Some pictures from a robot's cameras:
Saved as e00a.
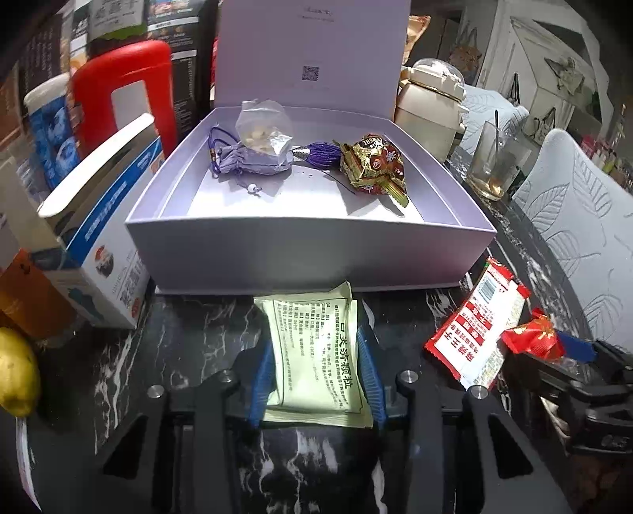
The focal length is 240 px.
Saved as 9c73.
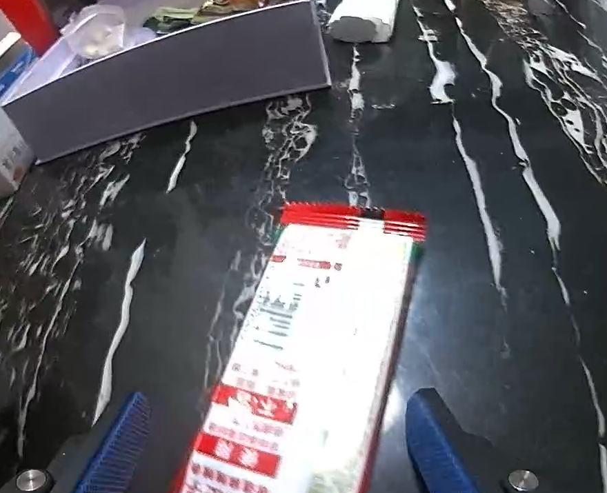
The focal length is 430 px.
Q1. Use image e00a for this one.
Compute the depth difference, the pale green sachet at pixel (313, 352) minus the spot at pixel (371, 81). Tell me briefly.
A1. Around -12.1 centimetres, I think.

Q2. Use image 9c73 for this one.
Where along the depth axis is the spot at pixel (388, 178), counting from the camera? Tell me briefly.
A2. The camera is 18.8 centimetres from the spot at pixel (388, 178).

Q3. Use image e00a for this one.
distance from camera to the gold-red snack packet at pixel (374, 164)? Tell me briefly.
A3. Estimated at 18.3 centimetres.

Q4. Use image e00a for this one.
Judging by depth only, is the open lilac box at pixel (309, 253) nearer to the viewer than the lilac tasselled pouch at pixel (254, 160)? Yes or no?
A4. Yes

